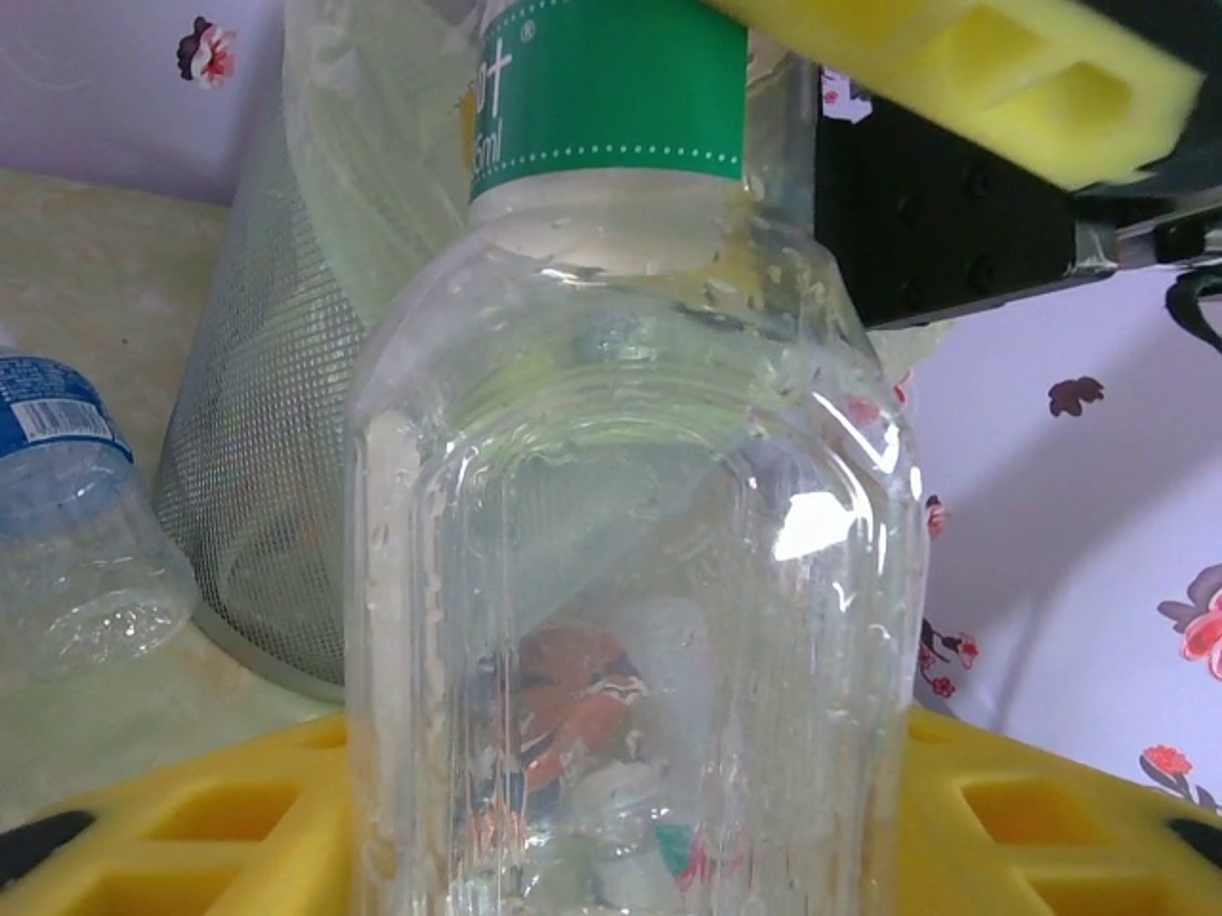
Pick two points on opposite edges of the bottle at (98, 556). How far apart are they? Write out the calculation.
Actual span ≈ 10.9 cm
Endpoints: (98, 395), (98, 665)
Span in the image = 665 - 395 = 270 px
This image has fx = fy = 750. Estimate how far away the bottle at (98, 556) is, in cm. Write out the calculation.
Distance = focal length * actual span / span in the image = 750 * 10.9 / 270 = 30.3 cm
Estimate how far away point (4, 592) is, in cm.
28.8
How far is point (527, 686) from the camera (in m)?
0.067
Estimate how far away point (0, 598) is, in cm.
28.7
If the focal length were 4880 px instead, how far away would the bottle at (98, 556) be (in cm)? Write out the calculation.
Distance = focal length * actual span / span in the image = 4880 * 10.9 / 270 = 197.0 cm
